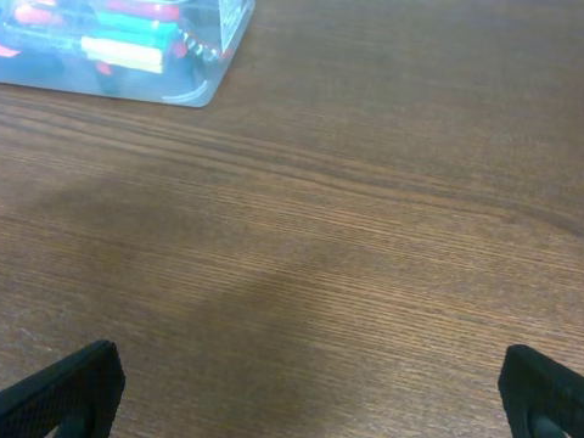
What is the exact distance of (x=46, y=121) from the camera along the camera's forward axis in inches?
11.62

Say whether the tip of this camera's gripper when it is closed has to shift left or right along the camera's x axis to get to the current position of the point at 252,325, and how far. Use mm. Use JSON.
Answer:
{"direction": "left", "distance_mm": 25}

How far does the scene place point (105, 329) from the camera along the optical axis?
0.207 metres

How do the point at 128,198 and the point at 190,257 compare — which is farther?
the point at 128,198

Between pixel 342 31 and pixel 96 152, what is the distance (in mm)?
245

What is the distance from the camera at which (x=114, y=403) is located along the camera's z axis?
0.095m

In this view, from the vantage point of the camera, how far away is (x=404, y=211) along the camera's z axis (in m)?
0.251

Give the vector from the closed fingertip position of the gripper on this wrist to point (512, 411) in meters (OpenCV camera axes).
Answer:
(0.046, 0.010, -0.007)

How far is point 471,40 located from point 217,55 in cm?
24.0

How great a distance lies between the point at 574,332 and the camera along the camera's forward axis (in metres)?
0.205

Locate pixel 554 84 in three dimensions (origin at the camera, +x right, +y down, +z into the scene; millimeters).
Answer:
(229, -118, 330)

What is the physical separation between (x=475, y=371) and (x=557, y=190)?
0.150 m

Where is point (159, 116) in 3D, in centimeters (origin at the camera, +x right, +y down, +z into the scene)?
(-9.8, -7.7, 30.0)

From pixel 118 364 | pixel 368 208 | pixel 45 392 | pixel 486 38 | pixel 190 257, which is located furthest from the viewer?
pixel 486 38

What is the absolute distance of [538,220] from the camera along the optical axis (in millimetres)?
247

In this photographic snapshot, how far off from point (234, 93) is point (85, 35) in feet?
0.376

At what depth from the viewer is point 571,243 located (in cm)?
23.7

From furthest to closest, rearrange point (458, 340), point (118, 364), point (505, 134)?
point (505, 134) > point (458, 340) > point (118, 364)

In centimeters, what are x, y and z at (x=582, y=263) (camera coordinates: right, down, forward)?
(17.6, 2.7, 22.9)

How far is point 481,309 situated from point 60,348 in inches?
8.68

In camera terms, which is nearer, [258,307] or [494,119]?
[258,307]

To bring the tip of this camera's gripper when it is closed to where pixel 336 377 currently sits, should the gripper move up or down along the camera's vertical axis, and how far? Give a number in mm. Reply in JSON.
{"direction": "down", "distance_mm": 43}

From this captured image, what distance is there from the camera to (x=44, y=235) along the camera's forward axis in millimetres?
239

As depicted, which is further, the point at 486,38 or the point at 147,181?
the point at 486,38

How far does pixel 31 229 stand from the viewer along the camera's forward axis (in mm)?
241

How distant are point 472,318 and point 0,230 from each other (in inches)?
10.89

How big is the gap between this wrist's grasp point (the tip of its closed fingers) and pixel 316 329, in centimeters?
11.4
